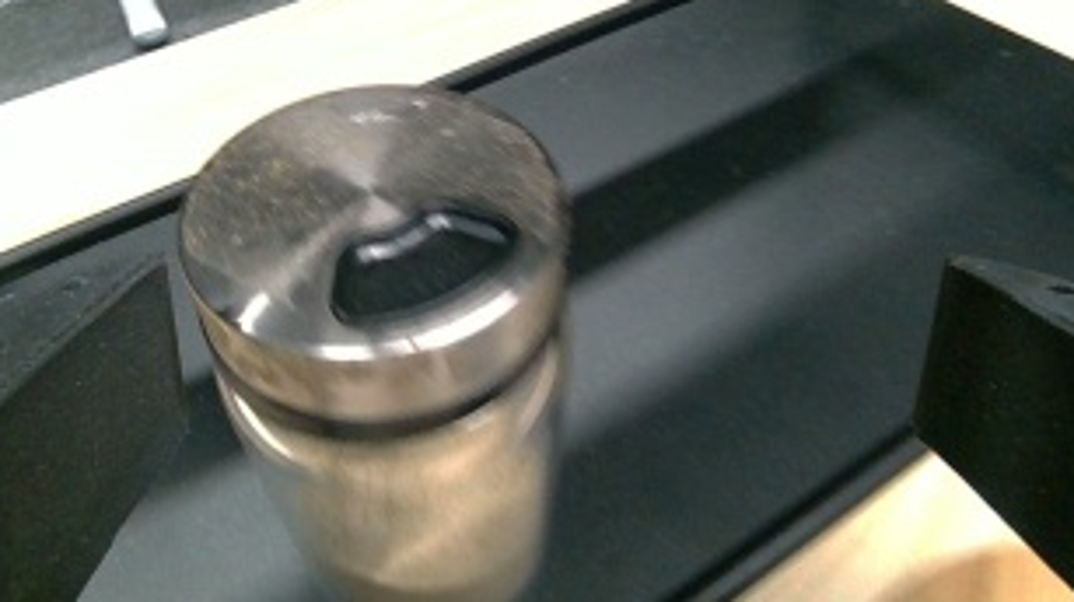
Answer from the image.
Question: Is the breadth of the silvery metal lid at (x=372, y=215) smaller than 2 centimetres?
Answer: No.

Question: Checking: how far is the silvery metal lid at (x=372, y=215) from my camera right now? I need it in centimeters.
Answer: 10.4 centimetres.

